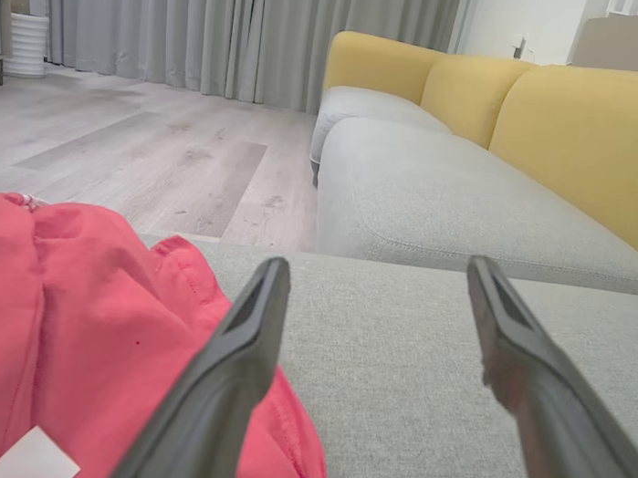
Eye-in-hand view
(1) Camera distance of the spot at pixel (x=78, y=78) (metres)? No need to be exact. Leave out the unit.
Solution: 3.13
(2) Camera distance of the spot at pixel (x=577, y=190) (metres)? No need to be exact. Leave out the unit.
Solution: 1.03
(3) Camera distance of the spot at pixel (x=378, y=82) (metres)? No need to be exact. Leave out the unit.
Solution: 2.71
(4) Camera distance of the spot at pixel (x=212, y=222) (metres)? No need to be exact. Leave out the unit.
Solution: 1.39
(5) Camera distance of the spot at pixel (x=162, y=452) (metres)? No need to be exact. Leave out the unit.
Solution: 0.07
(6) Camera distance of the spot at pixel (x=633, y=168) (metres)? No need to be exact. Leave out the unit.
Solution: 0.86
